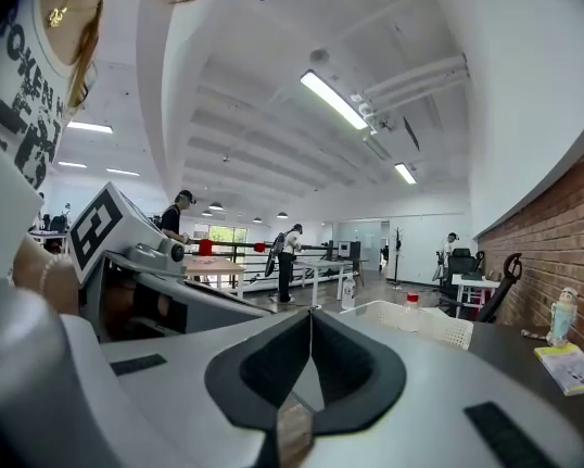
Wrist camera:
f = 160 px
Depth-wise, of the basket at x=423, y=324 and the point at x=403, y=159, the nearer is the basket at x=423, y=324.
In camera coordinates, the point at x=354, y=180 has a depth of 5.85 m.
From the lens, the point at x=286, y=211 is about 6.38 m away.
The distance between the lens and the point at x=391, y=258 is 4.62 m.
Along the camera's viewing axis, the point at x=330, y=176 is 5.30 m out.
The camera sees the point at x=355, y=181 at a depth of 5.84 m.
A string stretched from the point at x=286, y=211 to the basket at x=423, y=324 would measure 6.12 m.
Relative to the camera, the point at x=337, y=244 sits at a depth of 5.79 m.
